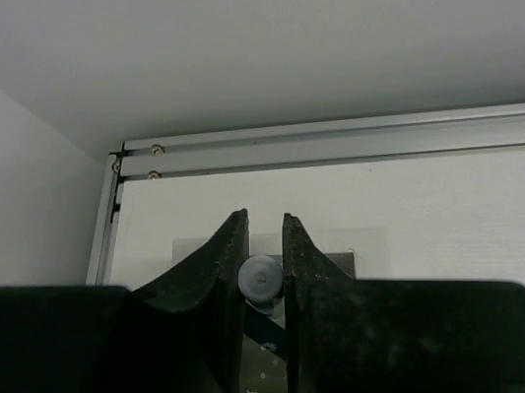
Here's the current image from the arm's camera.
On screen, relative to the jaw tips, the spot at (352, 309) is lower.
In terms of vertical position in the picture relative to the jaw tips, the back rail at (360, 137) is further up.
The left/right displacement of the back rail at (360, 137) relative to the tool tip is 7.8 cm right.
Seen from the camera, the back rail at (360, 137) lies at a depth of 36.4 cm.
